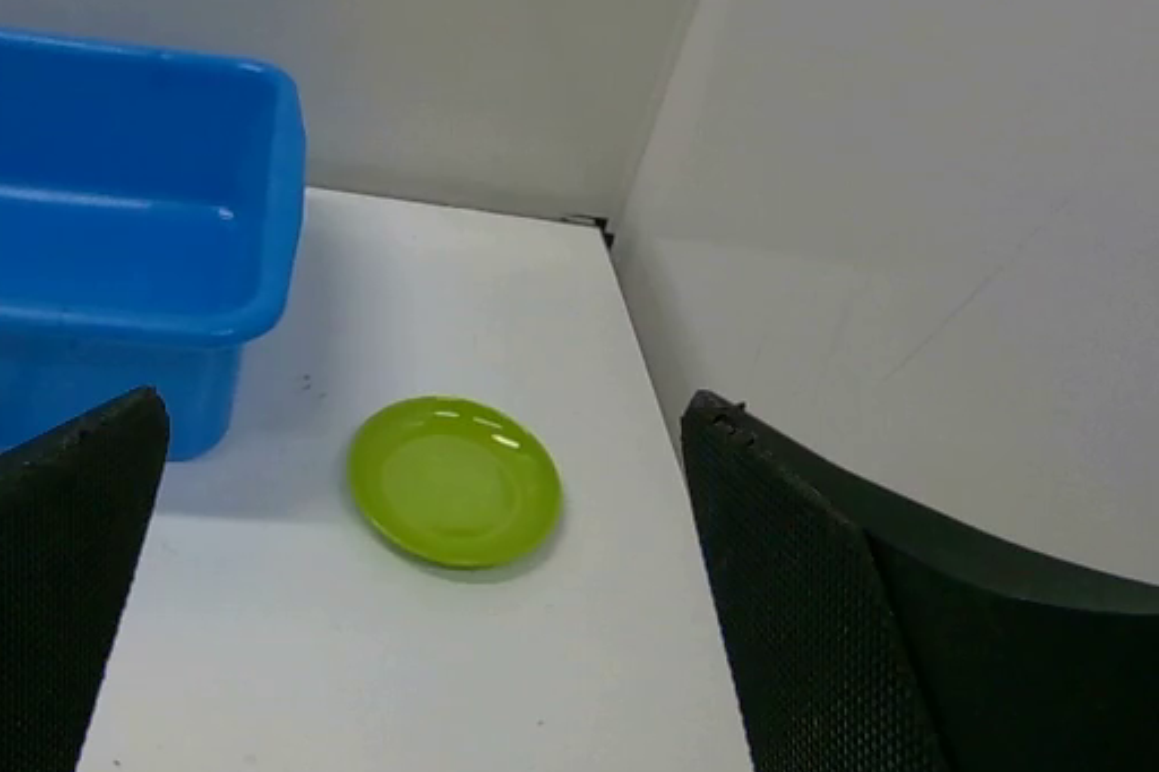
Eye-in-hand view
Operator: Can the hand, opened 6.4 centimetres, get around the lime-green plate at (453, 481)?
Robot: No
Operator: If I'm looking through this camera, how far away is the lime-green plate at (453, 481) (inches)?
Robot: 25
